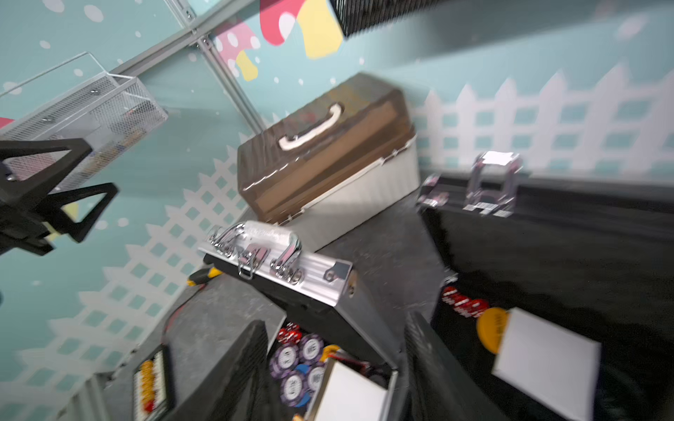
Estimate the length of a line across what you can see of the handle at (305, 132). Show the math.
True size ≈ 12.7 cm
Edge pixels: (281, 148), (343, 108)
Apparent size = sqrt((343 - 281)^2 + (148 - 108)^2) = 74 px
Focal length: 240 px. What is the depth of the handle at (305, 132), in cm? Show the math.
Distance = focal length * true size / apparent size = 240 * 12.7 / 74 = 41.2 cm
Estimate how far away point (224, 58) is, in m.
0.691
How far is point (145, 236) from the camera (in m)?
0.602
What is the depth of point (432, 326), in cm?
33.0
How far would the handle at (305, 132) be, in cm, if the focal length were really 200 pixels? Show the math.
Distance = focal length * true size / apparent size = 200 * 12.7 / 74 = 34.3 cm
